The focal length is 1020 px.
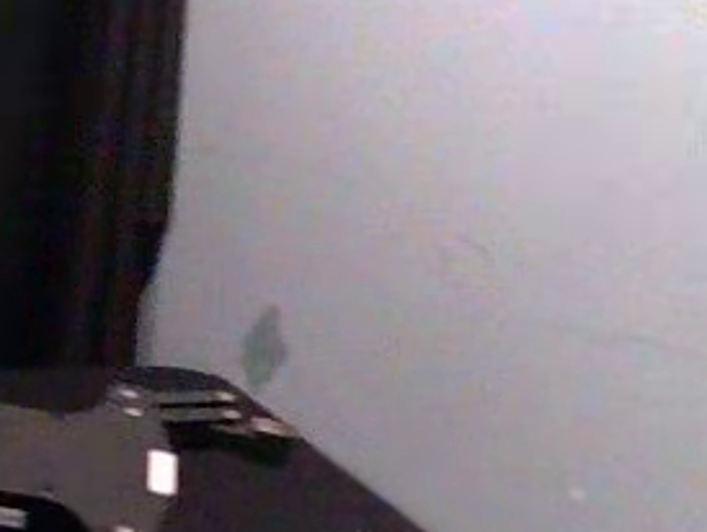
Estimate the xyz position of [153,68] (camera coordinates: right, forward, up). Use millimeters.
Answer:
(-185, 950, 181)

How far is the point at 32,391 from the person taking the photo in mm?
771

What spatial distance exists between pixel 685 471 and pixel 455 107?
26.3 cm

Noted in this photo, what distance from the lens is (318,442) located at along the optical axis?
2.533 feet

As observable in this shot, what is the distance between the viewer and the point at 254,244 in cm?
85.7

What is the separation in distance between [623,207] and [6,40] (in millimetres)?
598

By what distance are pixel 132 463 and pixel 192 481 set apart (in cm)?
32.7

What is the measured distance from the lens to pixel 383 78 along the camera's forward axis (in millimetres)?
723

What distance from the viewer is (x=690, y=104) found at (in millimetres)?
530

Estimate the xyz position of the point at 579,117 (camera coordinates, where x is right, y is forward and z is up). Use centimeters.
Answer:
(11.8, 58.5, 7.7)

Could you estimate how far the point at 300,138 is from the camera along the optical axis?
0.801m

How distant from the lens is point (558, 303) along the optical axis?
590mm

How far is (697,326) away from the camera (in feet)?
1.707

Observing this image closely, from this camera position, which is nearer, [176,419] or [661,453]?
[176,419]

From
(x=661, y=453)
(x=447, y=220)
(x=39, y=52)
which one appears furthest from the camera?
(x=39, y=52)

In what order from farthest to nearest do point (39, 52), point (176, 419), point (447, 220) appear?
point (39, 52)
point (447, 220)
point (176, 419)

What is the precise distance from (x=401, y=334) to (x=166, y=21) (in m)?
0.420

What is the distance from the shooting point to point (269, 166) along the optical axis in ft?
2.754

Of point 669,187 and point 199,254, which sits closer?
point 669,187

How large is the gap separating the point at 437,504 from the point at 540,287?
6.39 inches

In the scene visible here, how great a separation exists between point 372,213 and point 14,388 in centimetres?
30.7

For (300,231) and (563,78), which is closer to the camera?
(563,78)

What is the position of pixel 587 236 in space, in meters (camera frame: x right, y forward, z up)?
(0.122, 0.576, 0.014)
